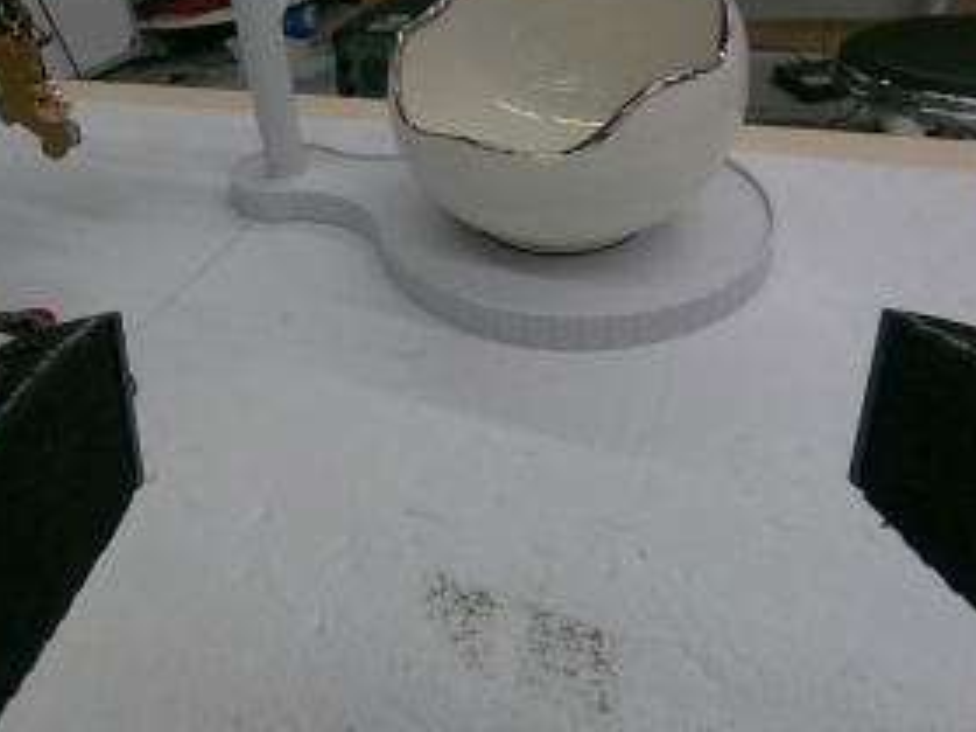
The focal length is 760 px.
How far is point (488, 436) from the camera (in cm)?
24.5
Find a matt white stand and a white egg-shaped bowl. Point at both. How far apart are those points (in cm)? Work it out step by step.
Matt white stand: pixel (631, 295), depth ~ 27.7 cm
White egg-shaped bowl: pixel (568, 75), depth ~ 33.3 cm
Difference in the image plane ~ 9.8 cm
Depth difference = 33.3 - 27.7 = 5.6 cm
Distance = sqrt(difference in the image plane**2 + depth difference**2) = sqrt(9.8**2 + 5.6**2) = 11.3 cm
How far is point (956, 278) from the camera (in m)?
0.291
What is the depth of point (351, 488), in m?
0.233
